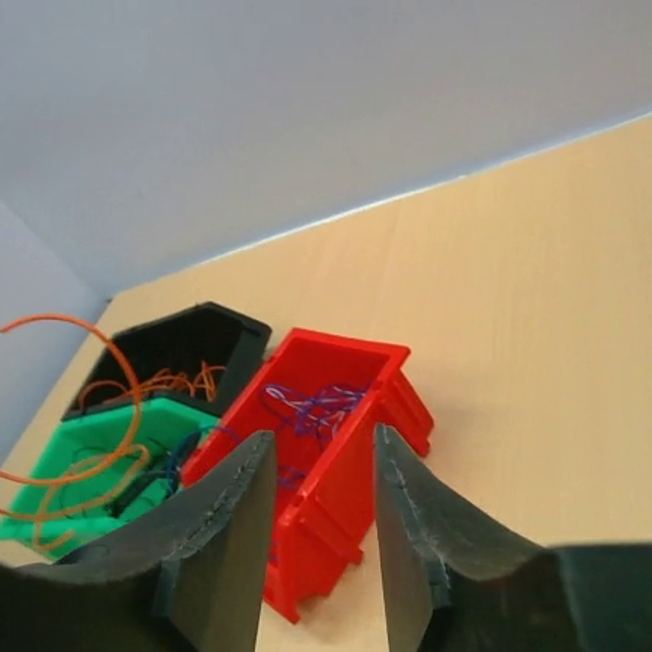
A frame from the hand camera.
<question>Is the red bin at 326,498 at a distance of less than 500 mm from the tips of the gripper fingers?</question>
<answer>Yes</answer>
